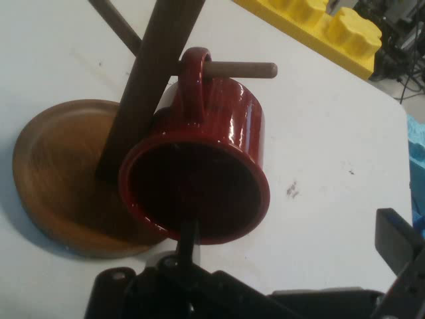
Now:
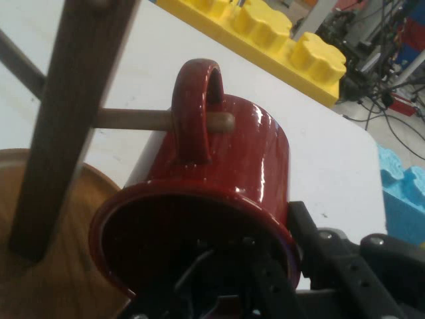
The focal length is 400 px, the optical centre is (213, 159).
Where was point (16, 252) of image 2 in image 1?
[101, 180]
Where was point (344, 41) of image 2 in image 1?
[384, 17]
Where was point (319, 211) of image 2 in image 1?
[346, 169]
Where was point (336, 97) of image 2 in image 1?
[371, 70]
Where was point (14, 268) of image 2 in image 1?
[101, 191]
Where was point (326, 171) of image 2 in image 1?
[355, 135]
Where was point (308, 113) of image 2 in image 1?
[341, 83]
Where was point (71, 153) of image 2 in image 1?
[153, 95]
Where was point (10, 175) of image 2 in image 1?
[93, 122]
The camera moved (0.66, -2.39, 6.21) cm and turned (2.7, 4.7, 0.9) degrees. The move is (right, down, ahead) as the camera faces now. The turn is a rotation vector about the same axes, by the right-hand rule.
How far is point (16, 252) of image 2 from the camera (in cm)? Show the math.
Match in image 1: (101, 180)
Lens distortion: small
Without the rotation = (101, 180) rotated by (-2.7, -4.7, -0.9) degrees = (65, 202)
Shift in y = 202 - 252 = -50 px
Pixels from centre = 202 - 159 = 43 px
Depth = (focal length × move down - pixels from centre × move ahead) / shift = (400 × (-2.39) - 43 × 6.21) / (-50) = (-956 - 267.03) / (-50) = -1223.03 / (-50) = 24.5 cm
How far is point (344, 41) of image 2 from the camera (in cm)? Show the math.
Match in image 1: (384, 17)
Lens distortion: small
Without the rotation = (384, 17) rotated by (-2.7, -4.7, -0.9) degrees = (342, 40)
Shift in x = 342 - 344 = -2 px, too small to triangulate
Estimated depth ≈ 199.3 cm
